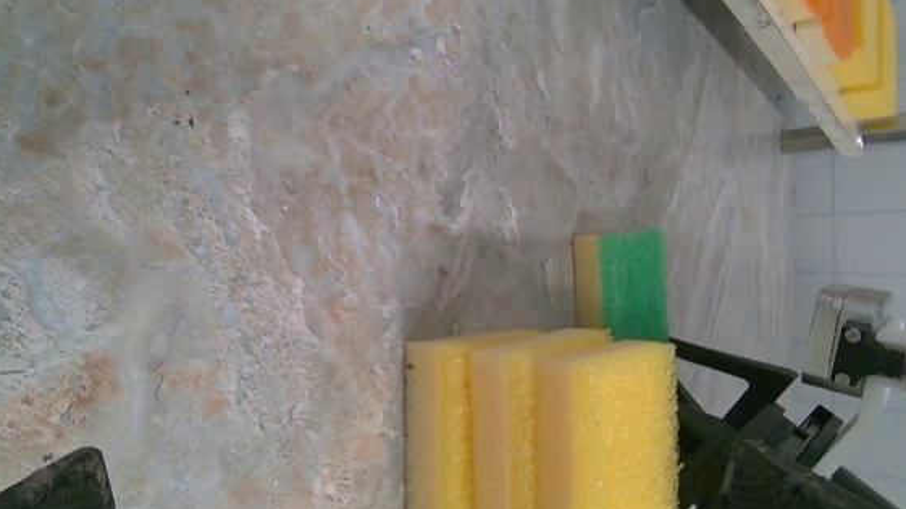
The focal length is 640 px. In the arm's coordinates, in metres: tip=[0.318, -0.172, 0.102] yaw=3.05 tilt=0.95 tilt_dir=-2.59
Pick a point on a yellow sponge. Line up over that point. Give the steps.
Yellow sponge: at (608, 404)
Spot straight below the gripper: (133, 401)
Offset right in the image ≈ 0.129 m
Offset up in the image ≈ -0.011 m
Image right, in the arm's axes = (cos(yaw), sin(yaw)) = (cos(3.05), sin(3.05)) = (-0.996, 0.091)
Image up, in the arm's axes = (-sin(yaw), cos(yaw)) = (-0.091, -0.996)
Move = offset right × image right + offset up × image up = 0.129 × (-0.996, 0.091) + (-0.011) × (-0.091, -0.996) = (-0.127, 0.023) m
Goal = tip + move = (0.318, -0.172) + (-0.127, 0.023) = (0.191, -0.149) m
Distance to move = √((-0.127)² + 0.023²) = 0.129 m
Lined up before moving (within 0.02 m)? 0.129 ≥ 0.02, so no
